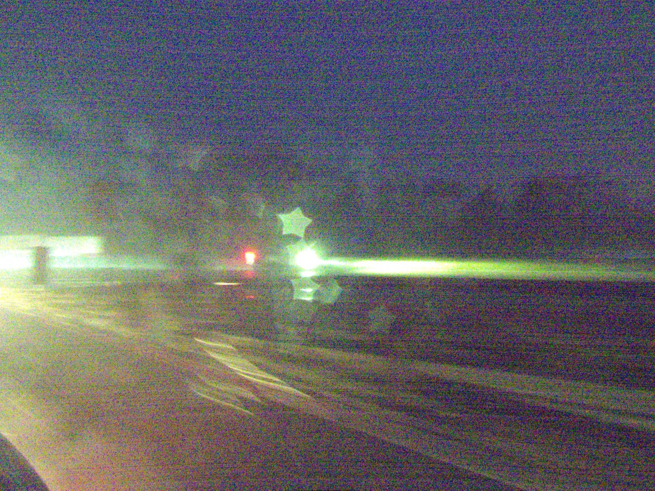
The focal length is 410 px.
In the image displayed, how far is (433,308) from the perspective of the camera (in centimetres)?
987

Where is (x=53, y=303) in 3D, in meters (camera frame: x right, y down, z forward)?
(-7.29, 1.50, 10.82)

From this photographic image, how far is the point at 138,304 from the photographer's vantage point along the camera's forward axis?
431 inches

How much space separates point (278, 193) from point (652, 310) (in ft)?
209

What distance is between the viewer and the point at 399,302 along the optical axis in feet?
35.7

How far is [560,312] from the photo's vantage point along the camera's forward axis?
8.97 m

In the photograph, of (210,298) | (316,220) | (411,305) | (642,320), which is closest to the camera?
(642,320)

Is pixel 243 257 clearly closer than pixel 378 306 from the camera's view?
No

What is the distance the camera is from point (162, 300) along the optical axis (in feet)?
38.7

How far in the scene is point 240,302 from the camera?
35.9 feet

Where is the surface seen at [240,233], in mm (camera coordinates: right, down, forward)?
(-14380, -1901, 67608)

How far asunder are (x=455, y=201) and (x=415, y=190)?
7831 millimetres

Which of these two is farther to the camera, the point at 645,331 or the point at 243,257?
the point at 243,257

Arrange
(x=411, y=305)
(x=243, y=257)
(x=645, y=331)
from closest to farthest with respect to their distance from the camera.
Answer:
1. (x=645, y=331)
2. (x=411, y=305)
3. (x=243, y=257)

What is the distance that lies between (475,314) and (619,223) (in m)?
49.5

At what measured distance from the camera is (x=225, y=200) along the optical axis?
6806 centimetres

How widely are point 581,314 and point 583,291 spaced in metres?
0.52

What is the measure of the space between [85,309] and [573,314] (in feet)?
36.4

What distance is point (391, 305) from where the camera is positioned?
10.5 meters

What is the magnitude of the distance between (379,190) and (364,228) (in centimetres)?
1409

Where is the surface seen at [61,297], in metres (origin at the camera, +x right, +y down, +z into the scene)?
(-7.95, 1.52, 12.18)

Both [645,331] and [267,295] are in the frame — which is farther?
[267,295]

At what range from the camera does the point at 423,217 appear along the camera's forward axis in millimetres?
76714
